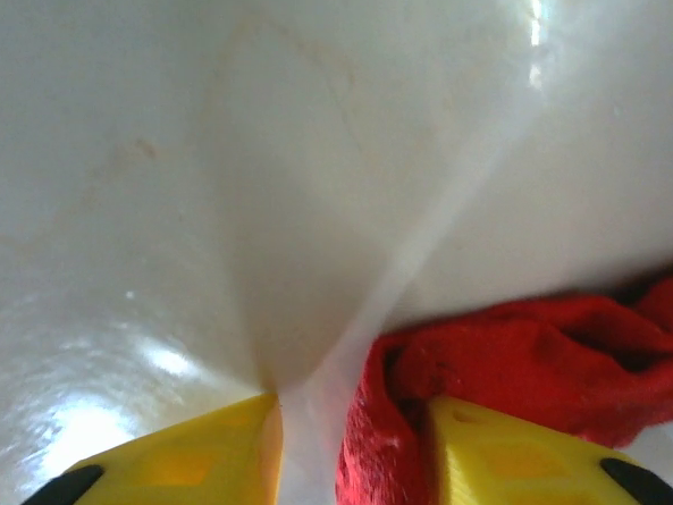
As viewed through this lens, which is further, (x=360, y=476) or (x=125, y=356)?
(x=360, y=476)

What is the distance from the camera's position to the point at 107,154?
4.7 cm

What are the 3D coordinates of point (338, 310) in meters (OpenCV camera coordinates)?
(0.000, 0.010, 0.076)

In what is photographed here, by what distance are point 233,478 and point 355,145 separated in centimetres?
4.9

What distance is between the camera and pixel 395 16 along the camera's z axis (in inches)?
1.73

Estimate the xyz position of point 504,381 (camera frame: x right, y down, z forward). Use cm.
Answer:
(3.7, 2.8, 9.6)

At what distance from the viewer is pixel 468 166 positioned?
0.060 m

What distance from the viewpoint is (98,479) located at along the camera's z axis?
62 millimetres

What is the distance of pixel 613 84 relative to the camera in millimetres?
56

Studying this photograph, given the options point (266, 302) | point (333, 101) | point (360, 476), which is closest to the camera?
point (333, 101)

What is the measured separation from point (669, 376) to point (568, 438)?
0.167 feet

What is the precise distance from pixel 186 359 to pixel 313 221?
0.115 feet

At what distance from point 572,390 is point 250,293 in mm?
78

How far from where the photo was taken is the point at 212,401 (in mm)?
87

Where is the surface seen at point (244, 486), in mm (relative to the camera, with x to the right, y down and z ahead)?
(-14, 36, 68)

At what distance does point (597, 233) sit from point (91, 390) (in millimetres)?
91

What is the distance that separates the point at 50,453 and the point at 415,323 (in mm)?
75

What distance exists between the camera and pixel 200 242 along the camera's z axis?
5.9 centimetres

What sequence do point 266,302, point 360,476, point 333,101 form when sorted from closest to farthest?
point 333,101 < point 266,302 < point 360,476

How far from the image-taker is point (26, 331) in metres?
0.063

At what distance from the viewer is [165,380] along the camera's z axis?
0.259ft

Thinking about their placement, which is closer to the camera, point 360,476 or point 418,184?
point 418,184

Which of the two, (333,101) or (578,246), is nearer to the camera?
(333,101)
